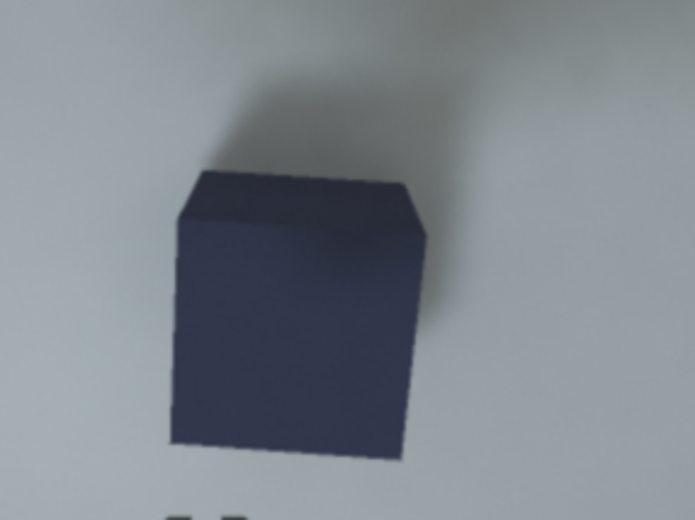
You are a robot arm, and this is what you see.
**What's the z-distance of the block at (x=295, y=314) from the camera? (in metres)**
Approximately 0.178 m.

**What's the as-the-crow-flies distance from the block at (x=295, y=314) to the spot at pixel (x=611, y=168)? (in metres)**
Approximately 0.080 m.

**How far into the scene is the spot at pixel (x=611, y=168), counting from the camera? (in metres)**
Approximately 0.217 m.

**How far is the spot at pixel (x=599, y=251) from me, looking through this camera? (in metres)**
Approximately 0.222 m.

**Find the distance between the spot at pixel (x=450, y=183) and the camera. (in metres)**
Approximately 0.217 m.

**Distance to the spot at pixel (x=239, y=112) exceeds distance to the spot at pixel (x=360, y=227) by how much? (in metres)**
Approximately 0.034 m.

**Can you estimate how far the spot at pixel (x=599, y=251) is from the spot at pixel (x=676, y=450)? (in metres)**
Approximately 0.052 m.

